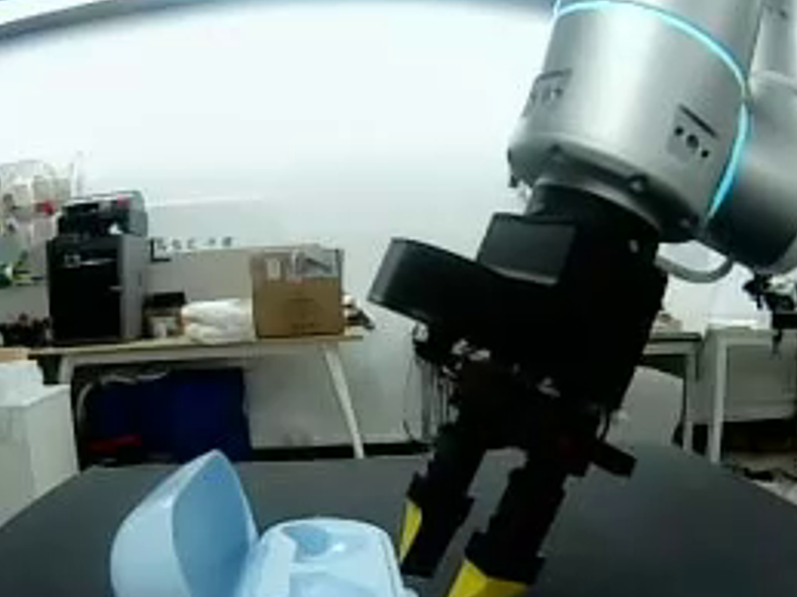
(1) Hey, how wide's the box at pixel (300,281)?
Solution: 33.2 cm
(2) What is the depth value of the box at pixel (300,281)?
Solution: 246.9 cm
